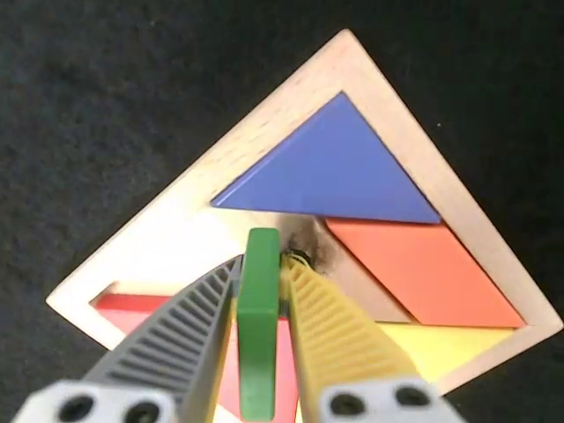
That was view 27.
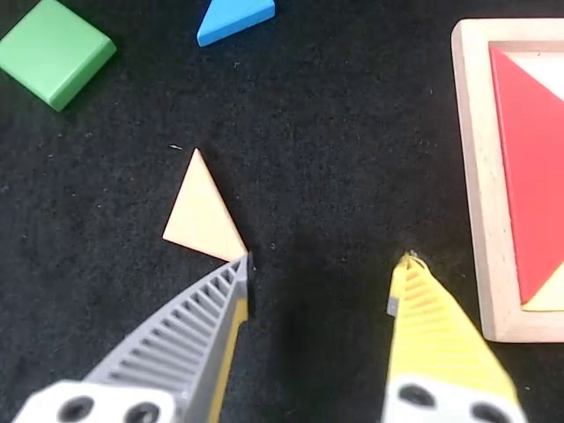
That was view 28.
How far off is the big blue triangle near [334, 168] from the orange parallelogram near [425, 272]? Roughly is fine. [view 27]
About 44 millimeters.
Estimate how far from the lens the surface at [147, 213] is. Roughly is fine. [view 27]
About 113 millimeters.
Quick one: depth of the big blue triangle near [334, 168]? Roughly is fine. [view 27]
About 106 millimeters.
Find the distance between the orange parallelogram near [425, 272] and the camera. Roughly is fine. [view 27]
About 120 millimeters.
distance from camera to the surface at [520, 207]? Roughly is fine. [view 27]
About 114 millimeters.
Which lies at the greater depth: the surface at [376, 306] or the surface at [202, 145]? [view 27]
The surface at [376, 306].
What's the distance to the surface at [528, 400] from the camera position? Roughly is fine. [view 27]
About 145 millimeters.
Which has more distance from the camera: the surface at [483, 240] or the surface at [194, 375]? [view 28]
The surface at [483, 240].
